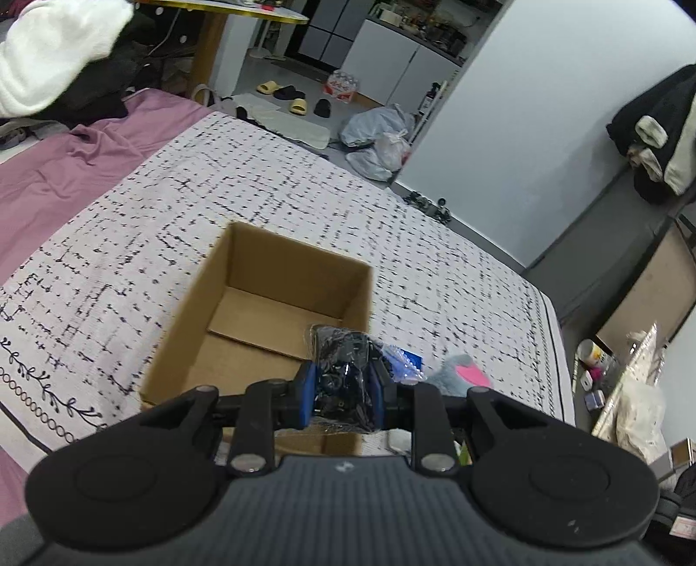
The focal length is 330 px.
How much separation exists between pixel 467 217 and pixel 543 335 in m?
1.158

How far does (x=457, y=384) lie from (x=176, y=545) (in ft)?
1.174

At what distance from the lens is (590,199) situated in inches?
50.40

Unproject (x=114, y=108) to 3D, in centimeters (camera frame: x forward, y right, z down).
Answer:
(48.0, -49.2, -39.1)

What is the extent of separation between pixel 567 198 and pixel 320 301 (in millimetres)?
1602

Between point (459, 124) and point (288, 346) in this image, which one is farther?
point (459, 124)

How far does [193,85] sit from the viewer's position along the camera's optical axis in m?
0.837

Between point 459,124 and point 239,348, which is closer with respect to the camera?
point 239,348

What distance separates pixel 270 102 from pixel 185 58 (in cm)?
67.7

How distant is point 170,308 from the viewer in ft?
1.042

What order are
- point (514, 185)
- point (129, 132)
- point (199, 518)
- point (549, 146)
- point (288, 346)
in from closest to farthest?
point (199, 518)
point (288, 346)
point (129, 132)
point (549, 146)
point (514, 185)

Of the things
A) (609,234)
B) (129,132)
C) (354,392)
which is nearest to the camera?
(354,392)

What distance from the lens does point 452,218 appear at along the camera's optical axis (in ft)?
5.325

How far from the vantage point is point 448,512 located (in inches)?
1.76

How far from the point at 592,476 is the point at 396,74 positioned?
2800 millimetres

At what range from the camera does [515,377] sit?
49.1cm

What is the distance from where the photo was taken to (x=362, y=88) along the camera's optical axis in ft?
7.672

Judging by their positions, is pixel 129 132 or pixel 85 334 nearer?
pixel 85 334

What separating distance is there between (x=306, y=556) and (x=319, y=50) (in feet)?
11.584

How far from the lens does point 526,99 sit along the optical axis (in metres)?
1.102

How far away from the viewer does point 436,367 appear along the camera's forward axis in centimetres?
43.3

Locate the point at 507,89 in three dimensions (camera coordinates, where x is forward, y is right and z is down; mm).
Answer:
(1103, 735, -900)

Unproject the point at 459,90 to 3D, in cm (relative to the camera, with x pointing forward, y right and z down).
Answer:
(118.5, 52.2, -89.8)
